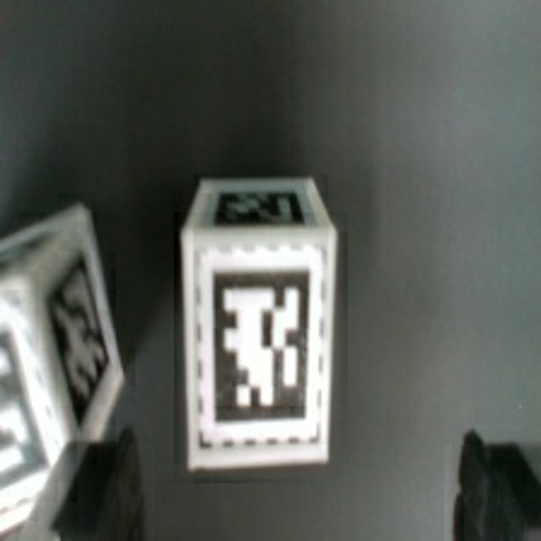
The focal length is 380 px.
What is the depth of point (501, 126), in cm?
10.7
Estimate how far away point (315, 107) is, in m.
0.103
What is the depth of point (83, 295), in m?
0.095
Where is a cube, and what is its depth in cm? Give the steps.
Pixel: (259, 254)
Edges: (184, 325), (331, 321)
Span in the image = sqrt((331 - 184)^2 + (325 - 321)^2) = 147 px
True span ≈ 3.1 cm
Distance from the camera = focal length * true span / span in the image = 380 * 3.1 / 147 = 8.0 cm
